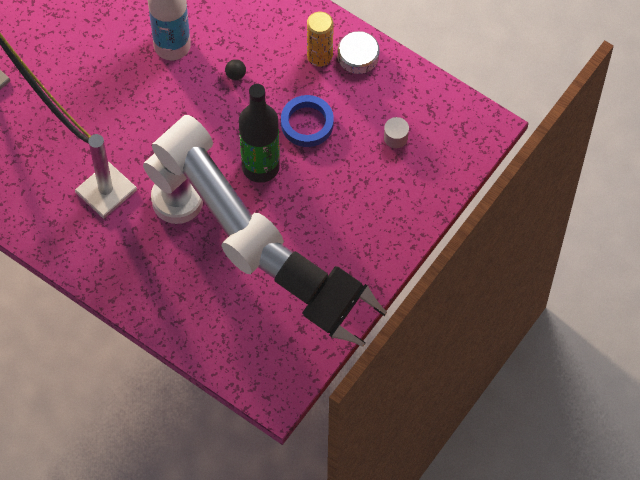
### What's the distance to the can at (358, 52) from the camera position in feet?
13.6

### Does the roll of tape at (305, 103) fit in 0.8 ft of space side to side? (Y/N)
Y.

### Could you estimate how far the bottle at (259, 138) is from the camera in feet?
12.8

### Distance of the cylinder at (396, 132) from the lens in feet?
13.3

